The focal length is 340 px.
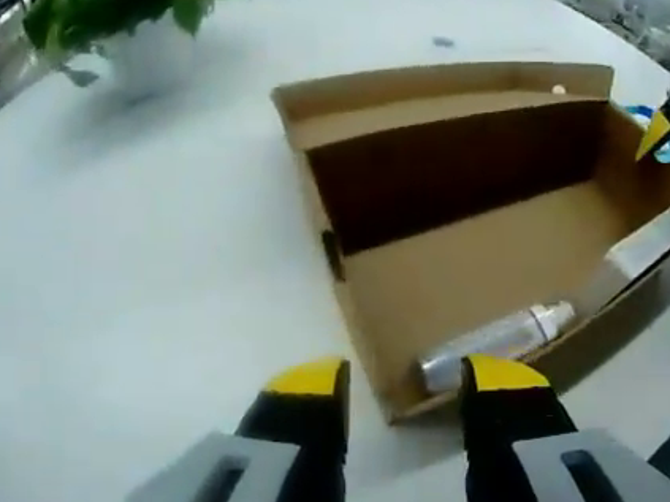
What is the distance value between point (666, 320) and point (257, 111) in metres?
0.484

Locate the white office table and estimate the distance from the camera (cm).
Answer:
[125,262], 26.8 cm

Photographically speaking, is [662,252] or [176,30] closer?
[662,252]

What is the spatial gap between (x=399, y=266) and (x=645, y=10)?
508.5 centimetres

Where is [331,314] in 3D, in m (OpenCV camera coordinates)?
(-0.003, 0.044, 0.229)

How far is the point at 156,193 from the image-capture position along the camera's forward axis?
0.310 m

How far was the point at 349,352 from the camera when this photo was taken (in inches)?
8.41

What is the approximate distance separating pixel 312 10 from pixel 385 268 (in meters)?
0.631

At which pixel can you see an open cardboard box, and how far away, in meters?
(506, 246), 0.240 meters

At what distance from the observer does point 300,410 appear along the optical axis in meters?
0.085

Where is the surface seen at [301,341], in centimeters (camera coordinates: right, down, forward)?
(-2.4, 6.1, 22.0)

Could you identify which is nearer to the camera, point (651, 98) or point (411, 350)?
point (411, 350)

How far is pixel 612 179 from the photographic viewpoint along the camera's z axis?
0.790ft

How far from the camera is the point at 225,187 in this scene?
305 mm

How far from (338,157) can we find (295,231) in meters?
0.086

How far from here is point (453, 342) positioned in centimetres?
18.2

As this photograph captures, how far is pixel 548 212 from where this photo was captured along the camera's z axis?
25.2cm

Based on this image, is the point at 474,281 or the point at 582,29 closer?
the point at 474,281

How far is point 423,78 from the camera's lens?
1.073 ft
